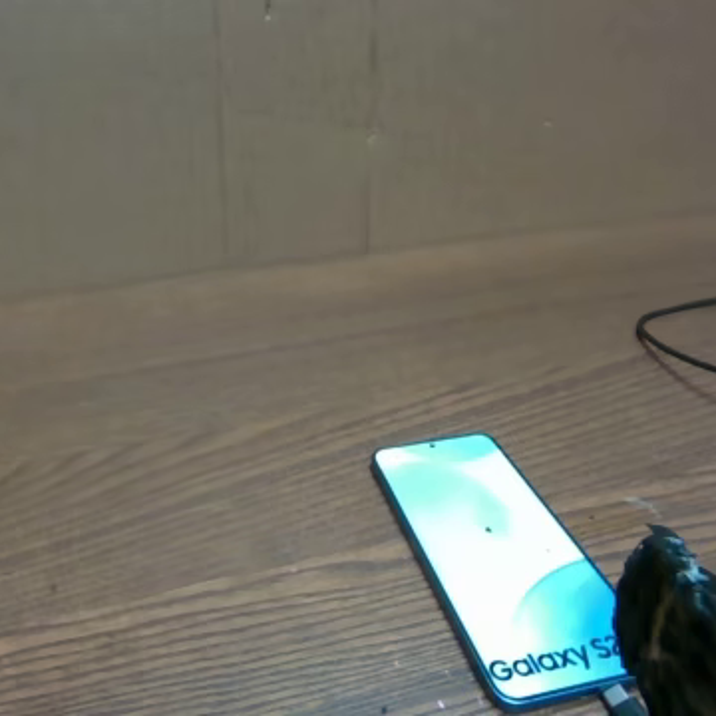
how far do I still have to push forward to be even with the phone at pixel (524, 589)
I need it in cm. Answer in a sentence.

Along the tool axis, the phone at pixel (524, 589) sits beyond the tool tip by 14.4 centimeters.

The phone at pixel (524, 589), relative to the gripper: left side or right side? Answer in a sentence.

To bring the tool in line with the phone at pixel (524, 589), nudge it right.

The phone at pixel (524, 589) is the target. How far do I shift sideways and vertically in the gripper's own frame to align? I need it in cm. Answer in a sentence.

The sideways and vertical offset from the gripper's axis to the phone at pixel (524, 589) is 11.4 centimeters right and 14.8 centimeters down.

